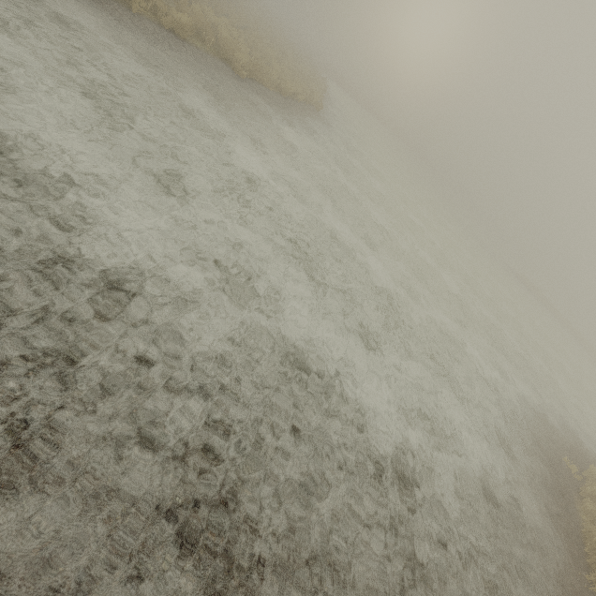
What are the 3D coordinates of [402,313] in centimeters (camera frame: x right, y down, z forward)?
(315, 46, 901)

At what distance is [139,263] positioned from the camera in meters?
4.20

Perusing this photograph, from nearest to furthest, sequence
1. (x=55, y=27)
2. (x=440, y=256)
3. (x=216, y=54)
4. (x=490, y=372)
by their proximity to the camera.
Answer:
1. (x=55, y=27)
2. (x=490, y=372)
3. (x=216, y=54)
4. (x=440, y=256)

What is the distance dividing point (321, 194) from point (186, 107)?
16.0 ft

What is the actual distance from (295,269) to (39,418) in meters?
4.90

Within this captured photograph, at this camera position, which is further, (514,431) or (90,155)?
(514,431)

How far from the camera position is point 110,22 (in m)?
7.97

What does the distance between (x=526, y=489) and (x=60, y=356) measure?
9.78 meters

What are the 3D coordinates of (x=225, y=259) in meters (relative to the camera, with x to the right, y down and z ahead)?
(-1.30, -0.70, 5.39)

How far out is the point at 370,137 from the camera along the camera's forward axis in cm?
3092

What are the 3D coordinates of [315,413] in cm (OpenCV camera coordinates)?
(27, 176, 457)

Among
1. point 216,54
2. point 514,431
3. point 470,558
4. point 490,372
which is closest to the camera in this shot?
point 470,558

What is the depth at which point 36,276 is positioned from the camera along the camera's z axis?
3.27 m

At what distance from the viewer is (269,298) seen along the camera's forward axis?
5.51m

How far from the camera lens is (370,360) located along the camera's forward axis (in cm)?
640

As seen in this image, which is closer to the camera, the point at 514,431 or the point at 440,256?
the point at 514,431

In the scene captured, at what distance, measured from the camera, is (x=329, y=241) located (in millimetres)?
8707

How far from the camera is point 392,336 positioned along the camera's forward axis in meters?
7.68

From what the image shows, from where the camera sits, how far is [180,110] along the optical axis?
7.62 meters

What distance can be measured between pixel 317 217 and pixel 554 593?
31.6 feet

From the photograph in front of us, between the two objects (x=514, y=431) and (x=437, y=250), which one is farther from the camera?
(x=437, y=250)

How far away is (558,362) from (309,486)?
25654 millimetres
